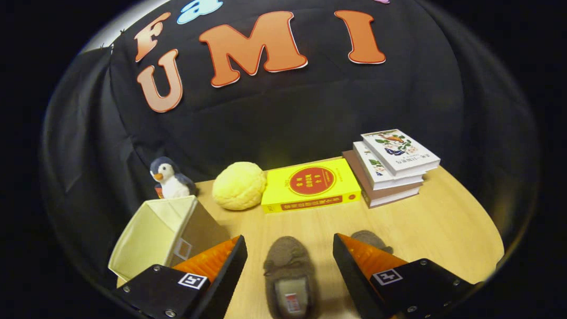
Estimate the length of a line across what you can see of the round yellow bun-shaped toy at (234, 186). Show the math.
Physical size ≈ 14.3 cm
Edge pixels: (212, 186), (265, 186)
Apparent size = 265 - 212 = 53 px
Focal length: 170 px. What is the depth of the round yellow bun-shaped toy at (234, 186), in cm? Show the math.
Depth = focal length × physical size / apparent size = 170 × 14.3 / 53 = 45.9 cm
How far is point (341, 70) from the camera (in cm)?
48.7
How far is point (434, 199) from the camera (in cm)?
33.4
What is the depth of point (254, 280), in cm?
26.9
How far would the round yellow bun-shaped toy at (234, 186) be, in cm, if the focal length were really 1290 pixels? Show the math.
Depth = focal length × physical size / apparent size = 1290 × 14.3 / 53 = 348.1 cm
